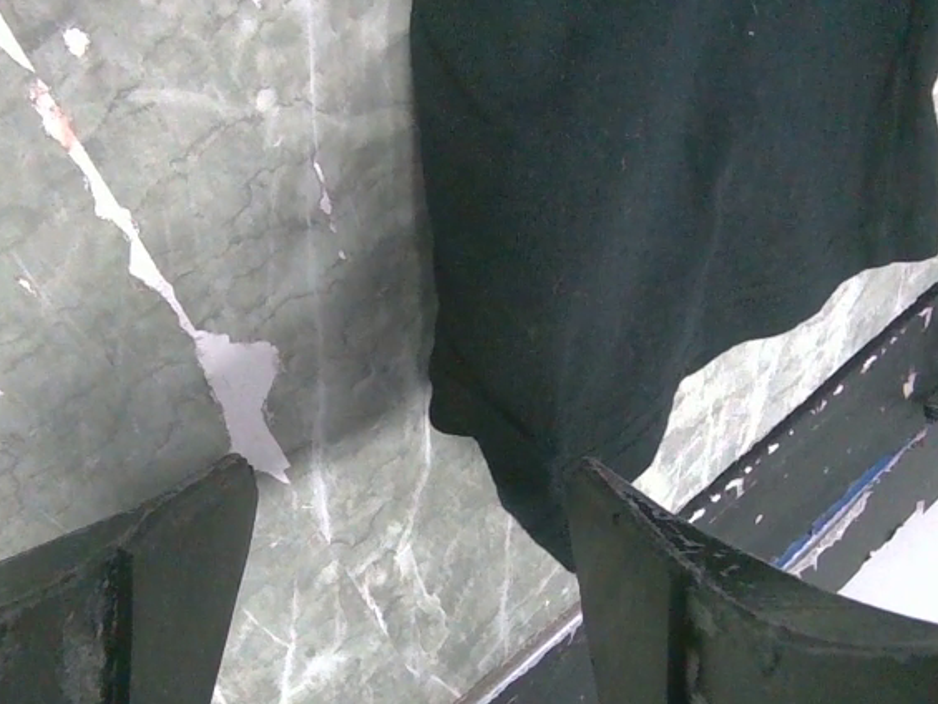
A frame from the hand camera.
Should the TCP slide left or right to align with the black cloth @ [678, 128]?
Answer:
right
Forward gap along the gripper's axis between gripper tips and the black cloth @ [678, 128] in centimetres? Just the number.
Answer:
8.3
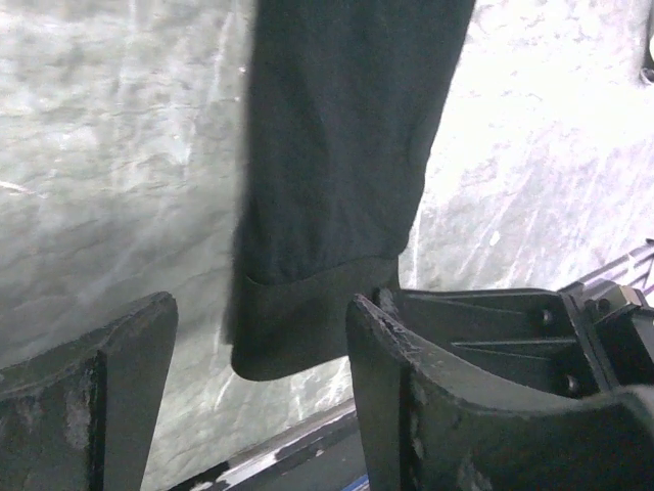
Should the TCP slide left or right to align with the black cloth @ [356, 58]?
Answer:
right
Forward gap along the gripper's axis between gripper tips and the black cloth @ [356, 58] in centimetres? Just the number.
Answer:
7.5
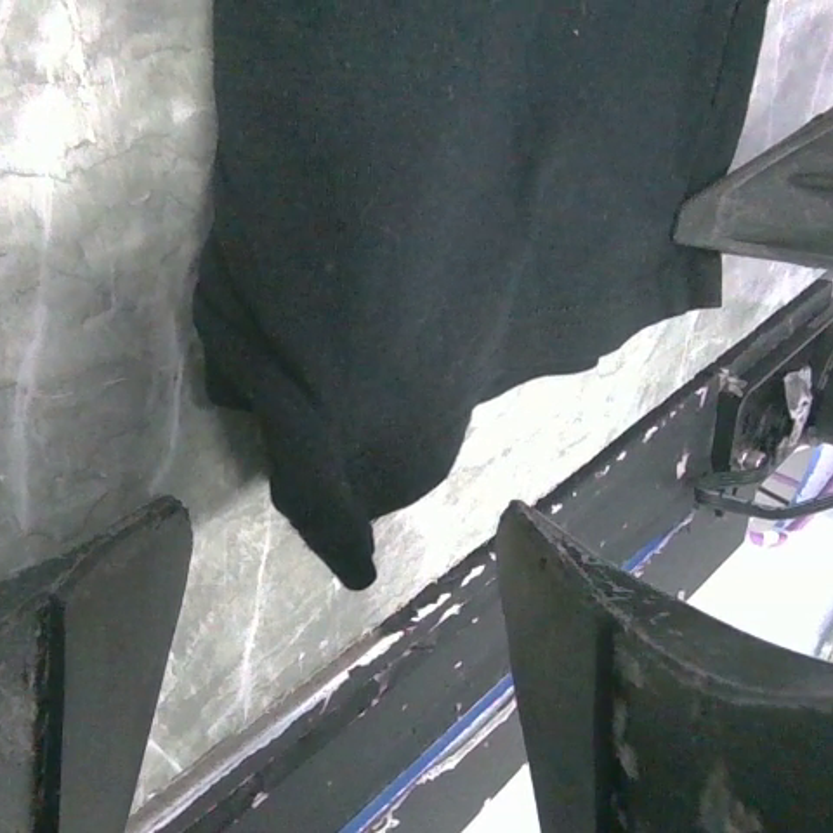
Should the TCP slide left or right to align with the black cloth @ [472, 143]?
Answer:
right
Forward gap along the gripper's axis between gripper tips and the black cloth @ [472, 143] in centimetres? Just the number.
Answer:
6.8
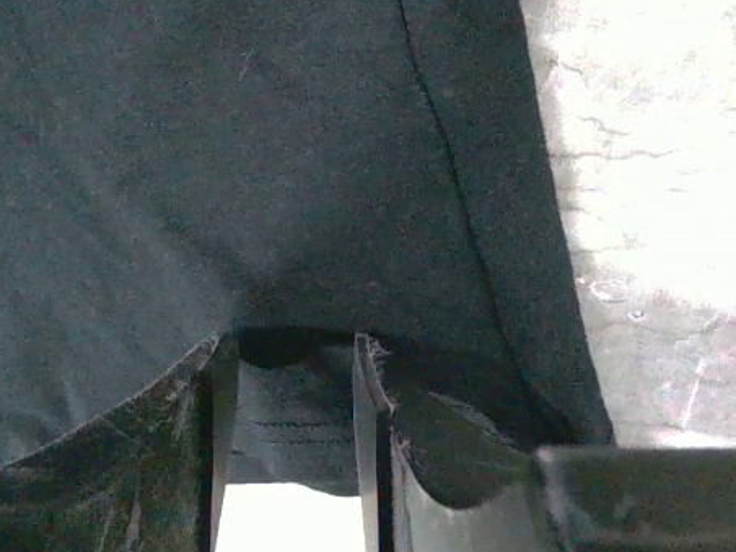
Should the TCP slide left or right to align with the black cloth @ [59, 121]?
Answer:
left
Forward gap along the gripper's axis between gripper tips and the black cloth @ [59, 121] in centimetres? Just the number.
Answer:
3.3
